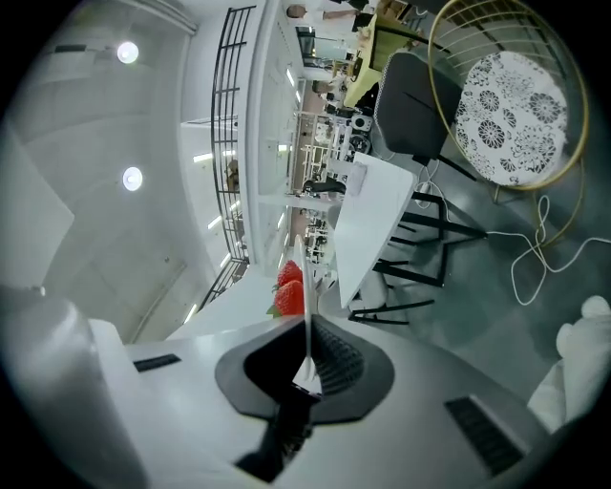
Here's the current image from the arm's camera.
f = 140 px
viewer distance to pixel (266, 260) (feet): 18.1
pixel (203, 201) depth (feet): 17.7
depth to pixel (290, 126) (feet): 9.0
